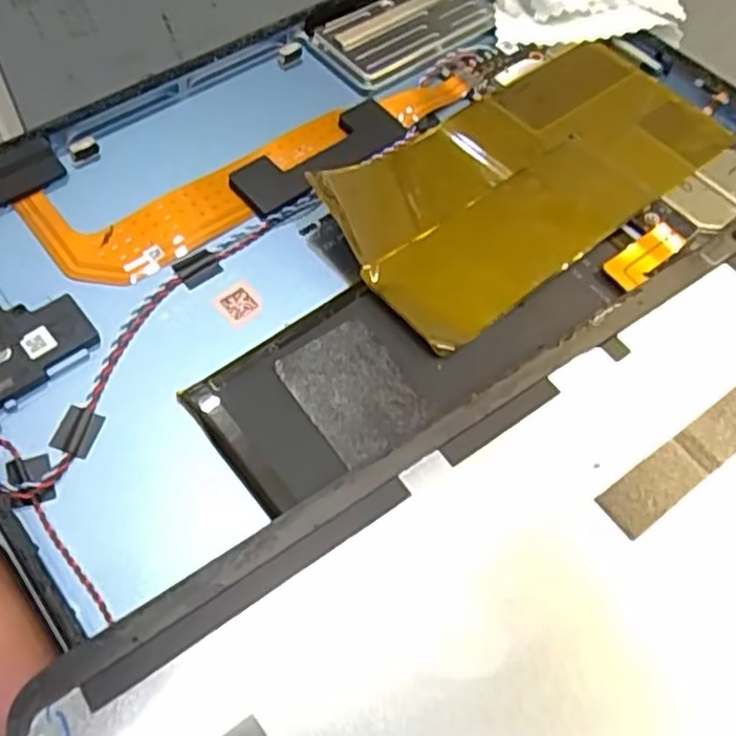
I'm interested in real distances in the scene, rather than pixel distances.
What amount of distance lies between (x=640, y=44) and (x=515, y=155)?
6.5 cm

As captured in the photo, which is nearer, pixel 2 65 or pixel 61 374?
pixel 61 374

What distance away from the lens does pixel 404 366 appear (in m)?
0.155

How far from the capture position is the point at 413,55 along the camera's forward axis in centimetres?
21.0

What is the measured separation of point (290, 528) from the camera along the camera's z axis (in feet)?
0.423

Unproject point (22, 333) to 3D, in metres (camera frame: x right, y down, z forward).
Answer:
(-0.075, -0.007, 0.145)

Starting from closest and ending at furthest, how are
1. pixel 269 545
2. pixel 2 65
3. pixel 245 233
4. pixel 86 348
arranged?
pixel 269 545 < pixel 86 348 < pixel 245 233 < pixel 2 65

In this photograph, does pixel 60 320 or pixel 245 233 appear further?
pixel 245 233

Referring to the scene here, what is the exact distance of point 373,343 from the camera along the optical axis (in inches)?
6.15

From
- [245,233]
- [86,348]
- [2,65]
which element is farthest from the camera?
[2,65]

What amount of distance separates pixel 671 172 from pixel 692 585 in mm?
111

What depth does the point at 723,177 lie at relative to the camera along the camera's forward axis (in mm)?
200

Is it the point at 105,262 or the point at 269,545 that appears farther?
the point at 105,262

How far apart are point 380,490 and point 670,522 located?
54 millimetres

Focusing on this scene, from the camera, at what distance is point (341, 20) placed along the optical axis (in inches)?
8.24

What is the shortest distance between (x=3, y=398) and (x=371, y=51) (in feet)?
0.468

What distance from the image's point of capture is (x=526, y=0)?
0.731 feet

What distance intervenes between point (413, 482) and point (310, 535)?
2.2 centimetres

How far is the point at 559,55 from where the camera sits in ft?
0.717

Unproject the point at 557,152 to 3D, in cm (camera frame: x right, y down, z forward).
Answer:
(4.9, -5.8, 19.4)

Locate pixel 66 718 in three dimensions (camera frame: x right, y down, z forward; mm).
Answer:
(-47, 54, 107)

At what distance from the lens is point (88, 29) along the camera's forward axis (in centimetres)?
20.7

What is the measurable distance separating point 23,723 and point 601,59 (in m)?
0.221
